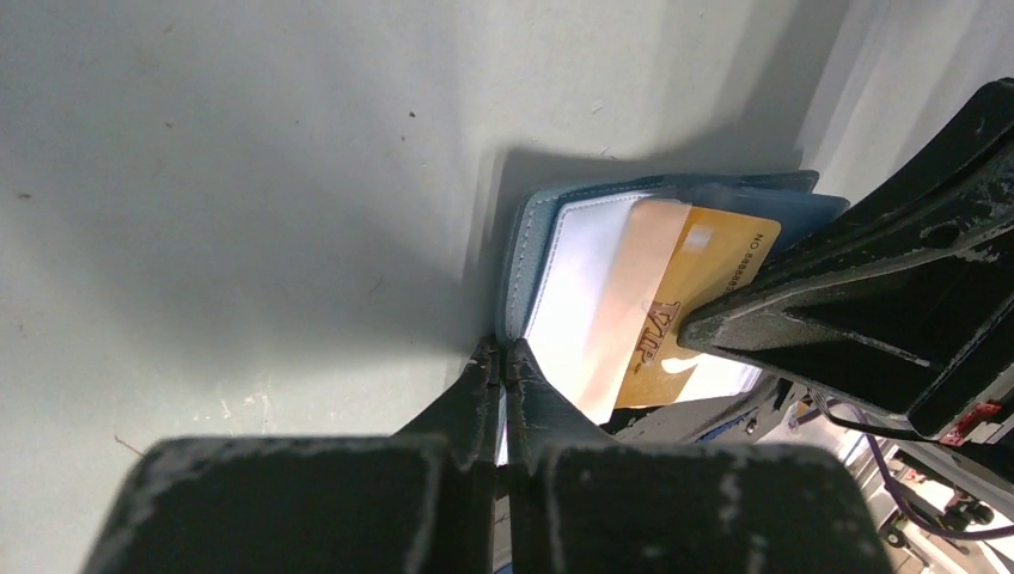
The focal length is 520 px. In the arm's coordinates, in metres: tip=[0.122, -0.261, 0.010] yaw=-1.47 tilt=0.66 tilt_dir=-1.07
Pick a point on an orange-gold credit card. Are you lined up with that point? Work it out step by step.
Orange-gold credit card: at (727, 239)
Going straight down, the gripper lands at: (494, 343)
Error right in the picture: about 0.079 m
Error up in the picture: about 0.017 m
Picture right, in the arm's axes = (cos(yaw), sin(yaw)) = (cos(-1.47), sin(-1.47)) = (0.101, -0.995)
Picture up, in the arm's axes = (-sin(yaw), cos(yaw)) = (0.995, 0.101)
Move = error right * picture right + error up * picture up = 0.079 * (0.101, -0.995) + 0.017 * (0.995, 0.101) = (0.025, -0.077) m
Target = tip + move = (0.122, -0.261) + (0.025, -0.077) = (0.147, -0.338) m
Length of the move = sqrt(0.025^2 + (-0.077)^2) = 0.081 m
Lined up (within 0.02 m)? 0.081 >= 0.02, so no
